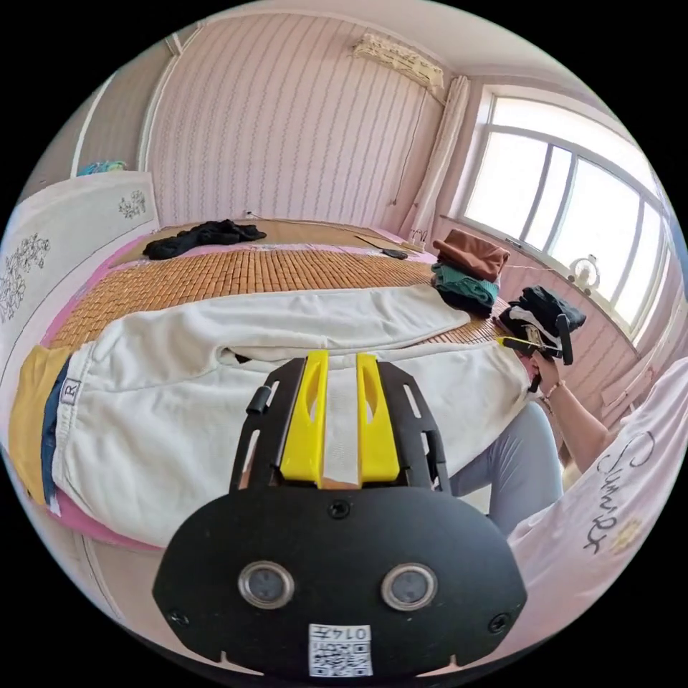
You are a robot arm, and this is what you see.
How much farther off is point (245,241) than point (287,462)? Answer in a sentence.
The depth of point (245,241) exceeds that of point (287,462) by 86.5 cm.
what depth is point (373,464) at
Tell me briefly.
The distance between the lens and point (373,464) is 6.4 cm.
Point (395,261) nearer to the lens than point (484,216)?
Yep.
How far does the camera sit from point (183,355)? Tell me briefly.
The scene depth at point (183,355) is 26.9 cm.
